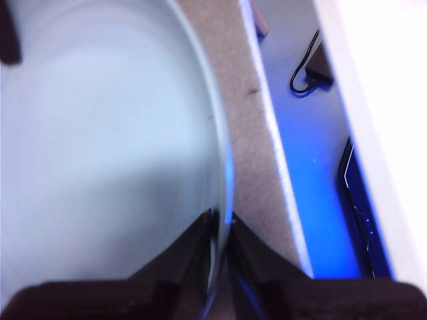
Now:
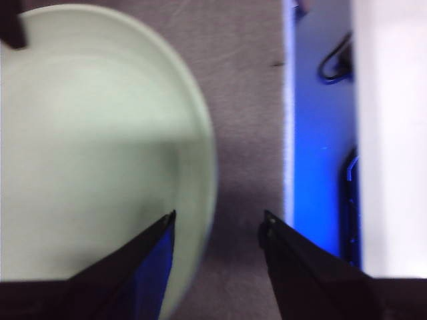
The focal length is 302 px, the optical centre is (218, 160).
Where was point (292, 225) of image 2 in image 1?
[309, 266]
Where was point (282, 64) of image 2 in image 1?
[257, 90]
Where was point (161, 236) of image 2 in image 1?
on the gripper
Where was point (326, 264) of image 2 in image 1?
on the gripper
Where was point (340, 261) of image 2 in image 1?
on the gripper
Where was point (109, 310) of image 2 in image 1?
on the gripper
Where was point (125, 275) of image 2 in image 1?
on the gripper
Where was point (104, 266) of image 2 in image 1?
on the gripper
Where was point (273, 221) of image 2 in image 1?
on the gripper
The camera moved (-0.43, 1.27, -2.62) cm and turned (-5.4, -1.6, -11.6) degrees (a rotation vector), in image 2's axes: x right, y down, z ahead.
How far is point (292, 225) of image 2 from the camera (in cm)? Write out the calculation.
In image 1: (309, 266)
Lens distortion: small
Corrected for the turn = (309, 266) rotated by (5.4, 1.6, 11.6) degrees = (295, 252)
Parallax in y = 252 - 225 = 27 px
Pixels from centre = 252 - 160 = 92 px
Depth = (focal length * move down - pixels from centre * move ahead) / parallax = (302 * 1.27 - 92 * (-2.62)) / 27 = (383.54 - (-241.04)) / 27 = 624.58 / 27 = 23.1 cm
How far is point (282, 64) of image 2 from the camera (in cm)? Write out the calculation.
In image 1: (257, 90)
Lens distortion: small
Corrected for the turn = (257, 90) rotated by (5.4, 1.6, 11.6) degrees = (283, 70)
Parallax in y = 70 - 64 = 6 px, too small to triangulate
Estimated depth: about 24.0 cm
